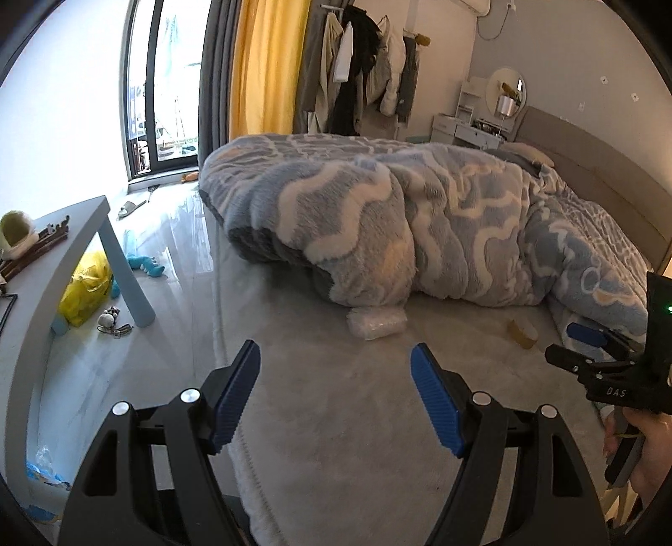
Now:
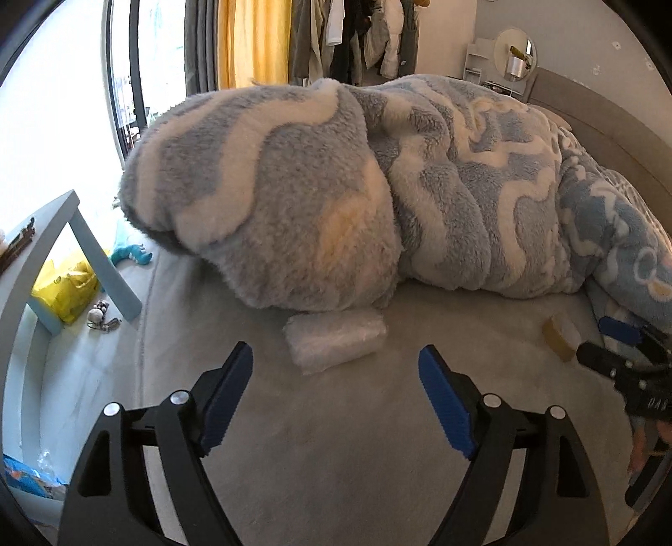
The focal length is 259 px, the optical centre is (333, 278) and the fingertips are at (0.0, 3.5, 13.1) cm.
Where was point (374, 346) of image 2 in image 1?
[401, 327]
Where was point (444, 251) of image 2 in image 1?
[440, 273]
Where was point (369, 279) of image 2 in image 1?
[399, 286]
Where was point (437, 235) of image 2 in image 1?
[436, 263]
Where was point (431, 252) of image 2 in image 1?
[432, 273]
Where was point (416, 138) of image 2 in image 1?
[426, 203]
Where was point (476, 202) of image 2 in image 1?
[460, 243]
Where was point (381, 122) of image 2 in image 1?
[406, 191]
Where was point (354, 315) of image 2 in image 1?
[388, 309]
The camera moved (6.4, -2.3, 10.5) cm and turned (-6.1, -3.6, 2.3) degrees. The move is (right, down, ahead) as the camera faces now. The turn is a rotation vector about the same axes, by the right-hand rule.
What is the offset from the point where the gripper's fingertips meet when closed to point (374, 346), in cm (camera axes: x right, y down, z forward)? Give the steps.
Same point in image 1: (401, 327)
Lens distortion: small
Corrected for the turn = (401, 327) rotated by (6.1, 3.6, -2.3) degrees = (419, 296)
Disparity in y = 296 - 346 = -50 px
Pixels from centre = 296 - 278 = 18 px
Depth = (focal length · move down - pixels from centre · move ahead) / disparity = (259 · (-2.3) - 18 · 10.5) / (-50) = (-595.7 - 189) / (-50) = -784.7 / (-50) = 15.7 cm
Right of the camera ≈ 2.6 cm
Down from the camera ≈ 4.3 cm
Offset = (right, down, depth) - fingertips = (2.6, 4.3, 15.7) - (0.0, 3.5, 13.1) = (2.6, 0.8, 2.6) cm
Would the fingertips close on that exact spot? no
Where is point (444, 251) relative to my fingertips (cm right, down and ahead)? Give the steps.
Same point in image 1: (440, 273)
Lens distortion: too large to triangulate
Depth ≈ 16.4 cm
Right of the camera ≈ 7.5 cm
Down from the camera ≈ -1.8 cm
Offset = (right, down, depth) - fingertips = (7.5, -1.8, 16.4) - (0.0, 3.5, 13.1) = (7.5, -5.3, 3.3) cm
Would the fingertips close on that exact spot? no
